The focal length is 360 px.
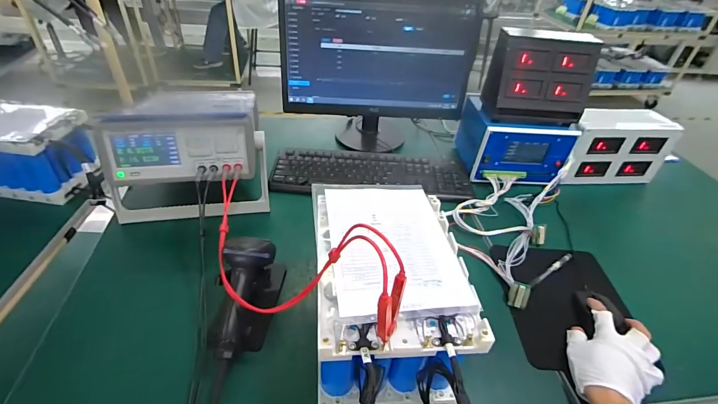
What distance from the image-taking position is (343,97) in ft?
2.832

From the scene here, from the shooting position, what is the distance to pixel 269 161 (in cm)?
85.7

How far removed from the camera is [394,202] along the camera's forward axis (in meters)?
0.519

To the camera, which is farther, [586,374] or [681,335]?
[681,335]

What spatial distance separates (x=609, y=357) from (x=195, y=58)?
2679 mm

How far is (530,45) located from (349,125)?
47.2 centimetres

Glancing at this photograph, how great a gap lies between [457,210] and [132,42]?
2349mm

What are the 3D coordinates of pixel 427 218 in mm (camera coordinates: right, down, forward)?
(94, 22, 498)

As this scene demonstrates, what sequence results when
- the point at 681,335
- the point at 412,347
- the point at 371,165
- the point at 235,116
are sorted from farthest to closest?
1. the point at 681,335
2. the point at 371,165
3. the point at 235,116
4. the point at 412,347

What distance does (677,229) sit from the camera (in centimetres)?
98.6

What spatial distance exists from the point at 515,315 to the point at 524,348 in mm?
52

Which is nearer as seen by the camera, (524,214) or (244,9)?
(524,214)

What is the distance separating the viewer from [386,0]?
0.768 metres

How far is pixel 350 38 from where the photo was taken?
2.621 feet

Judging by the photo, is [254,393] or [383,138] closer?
[254,393]

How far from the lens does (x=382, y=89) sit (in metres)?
0.856

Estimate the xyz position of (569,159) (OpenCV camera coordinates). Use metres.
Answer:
(0.461, -0.094, 0.798)

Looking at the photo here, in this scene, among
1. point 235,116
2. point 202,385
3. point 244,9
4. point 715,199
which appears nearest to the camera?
point 202,385

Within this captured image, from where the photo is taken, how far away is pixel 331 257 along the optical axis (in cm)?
37.8

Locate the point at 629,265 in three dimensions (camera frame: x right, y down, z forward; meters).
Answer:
(0.809, 0.190, 1.091)

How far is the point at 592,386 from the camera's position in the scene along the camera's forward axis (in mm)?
451

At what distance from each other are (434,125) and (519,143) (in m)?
0.287

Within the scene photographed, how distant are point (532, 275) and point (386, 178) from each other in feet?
1.127
